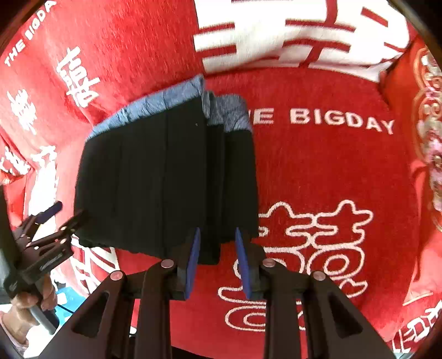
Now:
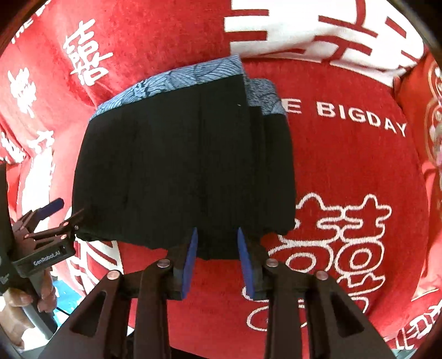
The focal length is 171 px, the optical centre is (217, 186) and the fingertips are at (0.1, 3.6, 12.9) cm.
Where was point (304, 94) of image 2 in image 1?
[277, 102]
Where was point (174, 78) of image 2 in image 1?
[149, 104]
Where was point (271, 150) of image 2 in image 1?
[235, 167]
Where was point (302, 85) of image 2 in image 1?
[277, 93]
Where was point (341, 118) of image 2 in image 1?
[316, 123]
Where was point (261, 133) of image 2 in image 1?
[220, 152]
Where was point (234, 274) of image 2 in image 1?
[210, 277]
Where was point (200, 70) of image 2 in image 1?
[168, 96]
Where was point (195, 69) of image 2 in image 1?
[164, 95]
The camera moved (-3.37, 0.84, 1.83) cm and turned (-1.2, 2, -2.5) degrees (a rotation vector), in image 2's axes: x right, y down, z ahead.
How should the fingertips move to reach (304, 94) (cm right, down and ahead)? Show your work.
In image 1: (277, 102)
Lens distortion: too large to triangulate
Depth: about 17.0 cm
Right of the camera: about 10.8 cm
Down from the camera: about -11.6 cm
Offset = (right, down, depth) - fingertips = (10.8, -11.6, 17.0) - (0.1, 3.6, 12.9) = (10.7, -15.2, 4.1) cm
Is that point where the fingertips would close? no
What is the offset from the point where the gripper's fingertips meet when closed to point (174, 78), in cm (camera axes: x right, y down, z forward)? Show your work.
In image 1: (149, 104)
Lens distortion: too large to triangulate
Depth: about 13.7 cm
Right of the camera: about -4.1 cm
Down from the camera: about -10.4 cm
Offset = (right, down, depth) - fingertips = (-4.1, -10.4, 13.7) - (0.1, 3.6, 12.9) = (-4.2, -14.0, 0.8) cm
Is that point where the fingertips would close? no
